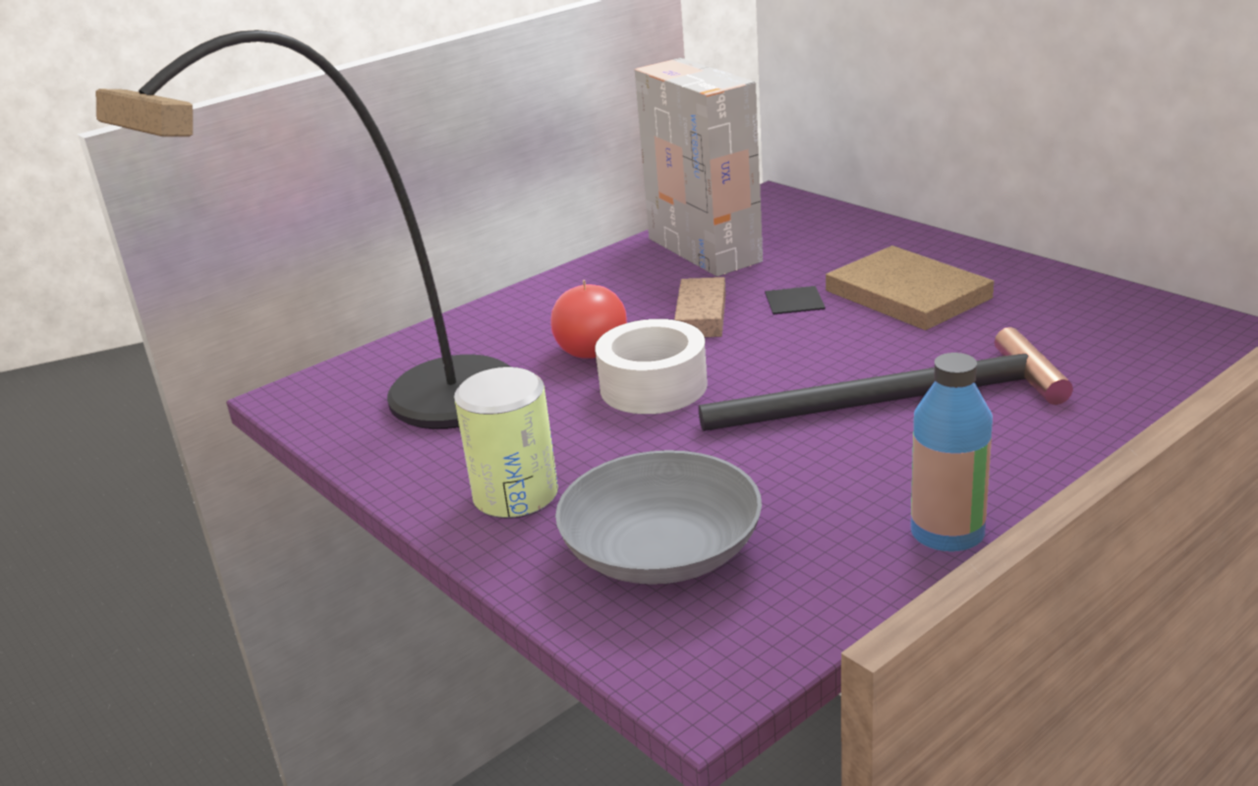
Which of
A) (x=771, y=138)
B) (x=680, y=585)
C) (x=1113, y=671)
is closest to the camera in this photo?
(x=1113, y=671)

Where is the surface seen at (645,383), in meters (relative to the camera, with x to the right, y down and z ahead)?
(0.015, -0.009, 1.156)

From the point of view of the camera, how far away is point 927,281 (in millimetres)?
1323

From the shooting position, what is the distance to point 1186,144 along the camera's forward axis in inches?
48.15

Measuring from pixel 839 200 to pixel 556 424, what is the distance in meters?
0.628

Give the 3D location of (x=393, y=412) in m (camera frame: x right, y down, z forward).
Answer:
(-0.230, 0.019, 1.199)

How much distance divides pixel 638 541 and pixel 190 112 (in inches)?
18.43

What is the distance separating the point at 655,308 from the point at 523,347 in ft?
0.522

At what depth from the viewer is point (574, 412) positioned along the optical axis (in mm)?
1187

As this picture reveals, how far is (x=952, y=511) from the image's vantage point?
92.9 centimetres

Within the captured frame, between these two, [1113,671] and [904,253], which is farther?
[904,253]

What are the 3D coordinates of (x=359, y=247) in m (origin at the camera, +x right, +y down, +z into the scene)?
(-0.334, -0.181, 1.521)

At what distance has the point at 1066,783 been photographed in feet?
2.619

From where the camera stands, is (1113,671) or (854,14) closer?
(1113,671)

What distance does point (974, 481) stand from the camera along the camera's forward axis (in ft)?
3.014

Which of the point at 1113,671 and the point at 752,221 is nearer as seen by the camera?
the point at 1113,671

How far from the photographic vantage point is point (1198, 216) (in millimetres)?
1242

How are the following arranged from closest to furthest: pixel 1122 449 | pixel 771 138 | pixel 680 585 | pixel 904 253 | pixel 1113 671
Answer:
pixel 1122 449, pixel 1113 671, pixel 680 585, pixel 904 253, pixel 771 138

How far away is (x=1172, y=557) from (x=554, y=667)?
1.401 ft

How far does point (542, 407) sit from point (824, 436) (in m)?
0.268

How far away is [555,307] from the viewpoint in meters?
1.260

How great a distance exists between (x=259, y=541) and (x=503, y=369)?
67.4cm

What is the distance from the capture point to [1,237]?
3.270 m
